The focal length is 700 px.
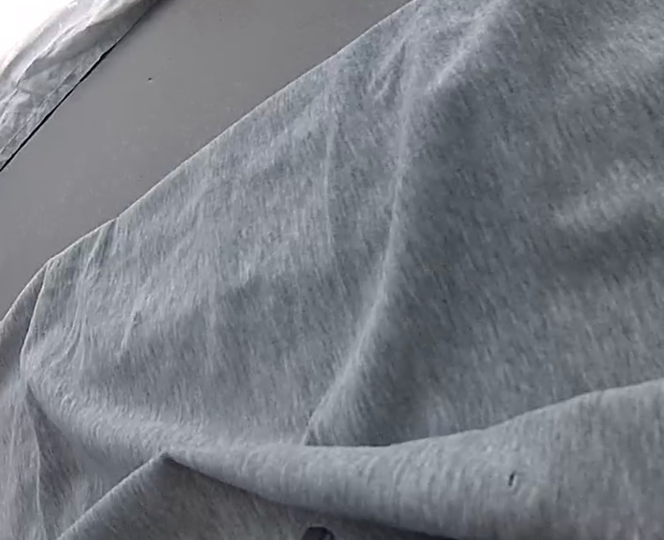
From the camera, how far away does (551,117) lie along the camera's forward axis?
0.172m

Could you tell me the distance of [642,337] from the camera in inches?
5.83

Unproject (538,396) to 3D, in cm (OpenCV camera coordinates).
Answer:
(4.9, 3.0, 15.9)

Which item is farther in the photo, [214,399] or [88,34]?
[88,34]

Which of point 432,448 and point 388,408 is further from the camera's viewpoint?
point 388,408

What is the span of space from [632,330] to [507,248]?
3.9cm

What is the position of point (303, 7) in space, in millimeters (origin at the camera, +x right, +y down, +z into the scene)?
(-15, -123, 307)

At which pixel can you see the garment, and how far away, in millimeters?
(656, 189), 153 millimeters

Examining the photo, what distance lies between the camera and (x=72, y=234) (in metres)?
0.377

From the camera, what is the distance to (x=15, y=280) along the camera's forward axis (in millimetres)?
415

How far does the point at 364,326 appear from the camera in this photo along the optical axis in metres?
0.184

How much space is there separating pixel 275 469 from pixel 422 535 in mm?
44

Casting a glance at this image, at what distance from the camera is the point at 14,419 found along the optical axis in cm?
32.5

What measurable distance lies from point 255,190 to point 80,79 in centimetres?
29.4

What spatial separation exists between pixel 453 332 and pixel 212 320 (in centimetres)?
9.2

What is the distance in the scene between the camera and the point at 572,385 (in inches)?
6.06

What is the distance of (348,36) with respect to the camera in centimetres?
27.5

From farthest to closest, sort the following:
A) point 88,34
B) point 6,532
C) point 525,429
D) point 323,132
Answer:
point 88,34, point 6,532, point 323,132, point 525,429
